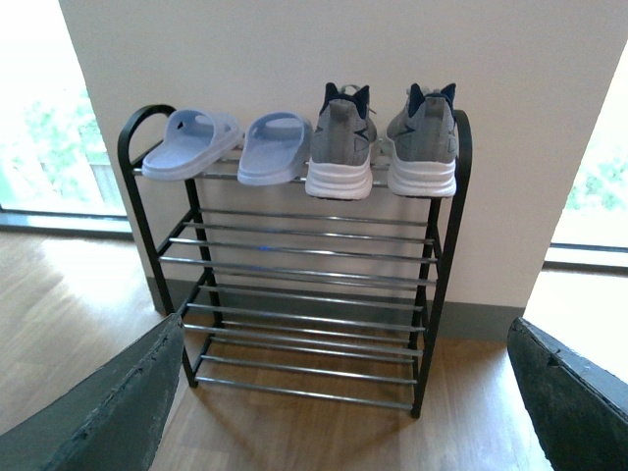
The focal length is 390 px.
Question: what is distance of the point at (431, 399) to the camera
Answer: Approx. 83.9cm.

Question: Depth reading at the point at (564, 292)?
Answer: Approx. 112.2cm.

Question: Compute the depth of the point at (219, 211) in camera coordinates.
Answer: Approx. 81.4cm.

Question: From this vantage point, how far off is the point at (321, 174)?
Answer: Approx. 50.6cm.

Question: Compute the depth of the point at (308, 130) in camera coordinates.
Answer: Approx. 54.0cm.

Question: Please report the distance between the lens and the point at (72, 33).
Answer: Approx. 65.5cm.

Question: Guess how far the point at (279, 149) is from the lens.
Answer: Approx. 54.3cm.

